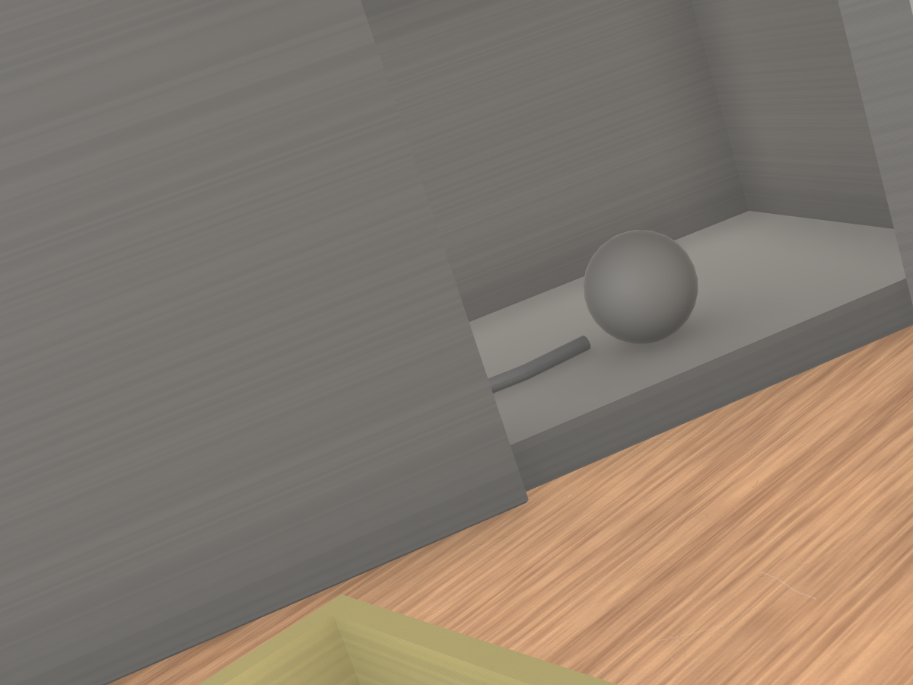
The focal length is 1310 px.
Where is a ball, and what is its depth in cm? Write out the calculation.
Pixel: (641, 286)
Endpoints: (583, 286), (697, 286)
Size in pixels = 697 − 583 = 114 px
Real size ≈ 4.1 cm
Distance = focal length × real size ÷ size in pixels = 1310 × 4.1 ÷ 114 = 47.1 cm
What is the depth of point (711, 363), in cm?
45.5
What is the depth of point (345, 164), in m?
0.39
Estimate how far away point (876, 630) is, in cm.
29.6
